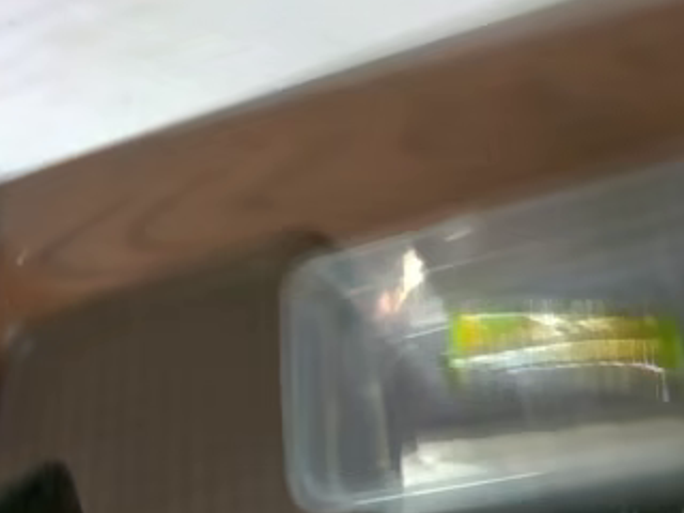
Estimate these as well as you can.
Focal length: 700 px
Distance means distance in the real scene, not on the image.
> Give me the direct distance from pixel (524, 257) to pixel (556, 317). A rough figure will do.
4 centimeters
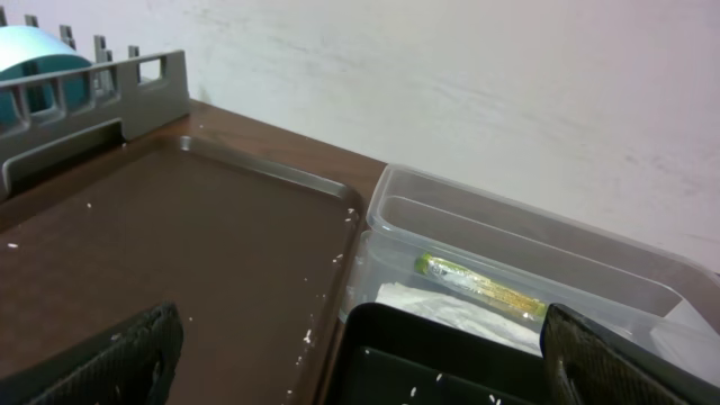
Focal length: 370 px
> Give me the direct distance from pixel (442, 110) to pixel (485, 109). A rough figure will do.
6 centimeters
